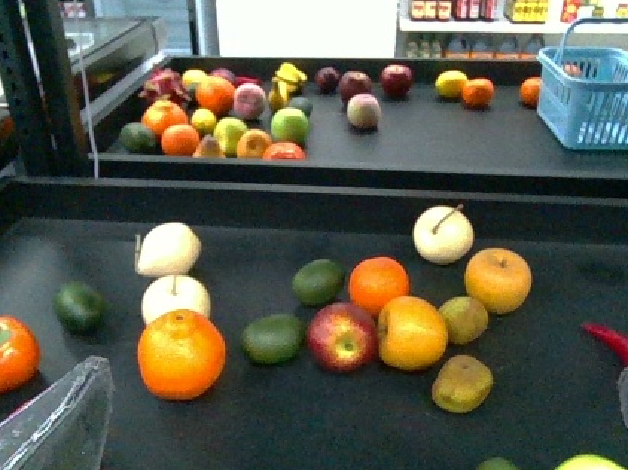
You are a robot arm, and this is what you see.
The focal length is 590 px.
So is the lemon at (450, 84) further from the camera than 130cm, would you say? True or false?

True

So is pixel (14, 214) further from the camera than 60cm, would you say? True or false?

True

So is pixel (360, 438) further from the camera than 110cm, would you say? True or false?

False

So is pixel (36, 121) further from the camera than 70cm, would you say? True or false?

True

